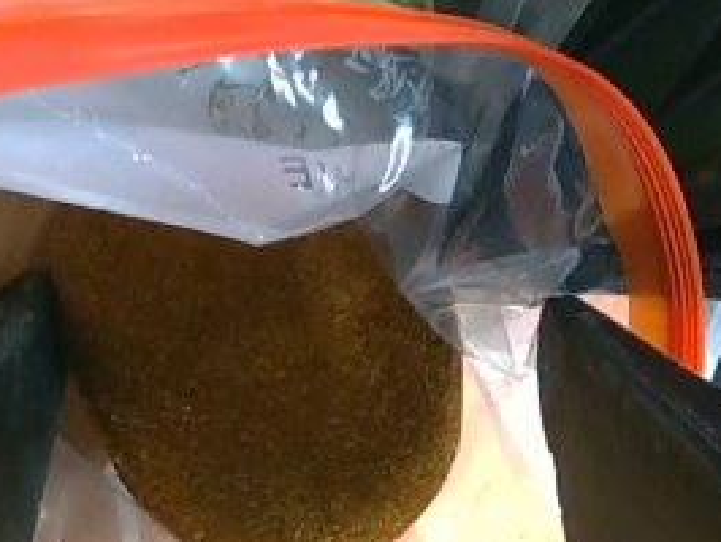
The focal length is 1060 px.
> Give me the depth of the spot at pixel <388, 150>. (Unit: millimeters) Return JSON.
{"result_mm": 122}
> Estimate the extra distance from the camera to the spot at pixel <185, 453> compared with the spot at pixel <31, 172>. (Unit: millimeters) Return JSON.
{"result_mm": 47}
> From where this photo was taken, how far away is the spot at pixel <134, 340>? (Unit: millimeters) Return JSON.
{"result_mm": 141}
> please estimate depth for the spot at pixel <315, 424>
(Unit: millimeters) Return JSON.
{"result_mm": 146}
